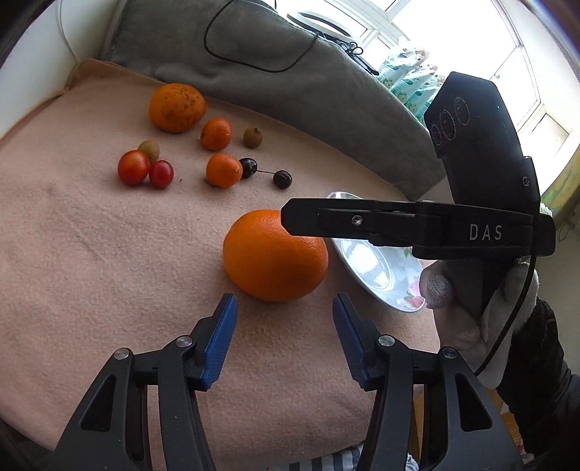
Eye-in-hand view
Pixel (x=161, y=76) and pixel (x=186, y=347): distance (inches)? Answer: roughly 15.8 in
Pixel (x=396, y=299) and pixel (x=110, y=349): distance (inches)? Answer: roughly 10.5 in
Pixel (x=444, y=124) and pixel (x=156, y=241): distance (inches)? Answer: roughly 8.9 in
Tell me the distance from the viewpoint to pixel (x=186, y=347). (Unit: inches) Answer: roughly 2.8 in
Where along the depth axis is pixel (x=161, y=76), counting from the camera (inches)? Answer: roughly 10.0 in
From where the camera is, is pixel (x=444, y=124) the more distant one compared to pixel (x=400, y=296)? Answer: no
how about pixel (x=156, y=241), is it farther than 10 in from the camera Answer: no
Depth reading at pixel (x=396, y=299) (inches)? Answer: roughly 9.0 in
